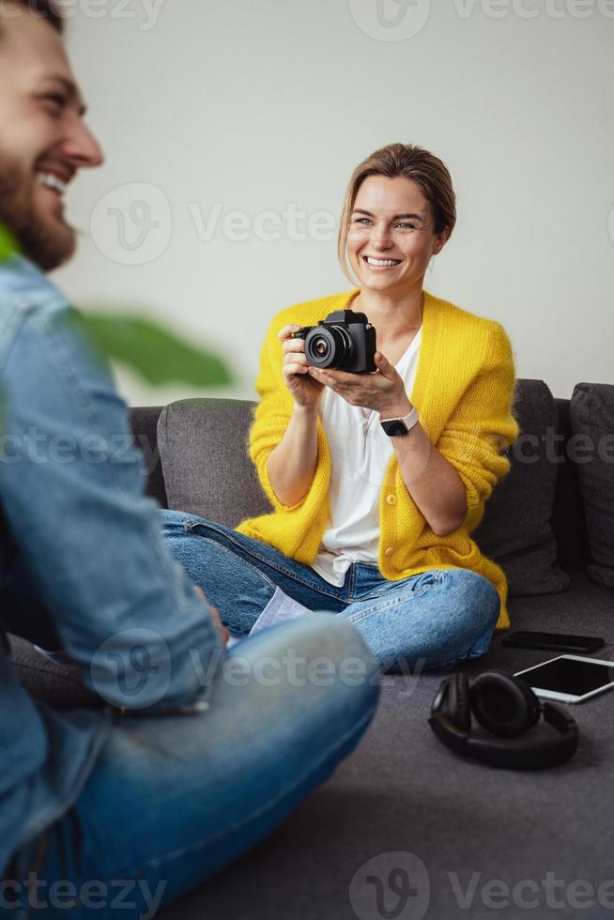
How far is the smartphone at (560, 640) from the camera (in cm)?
178.1
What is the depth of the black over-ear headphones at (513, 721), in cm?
125.2
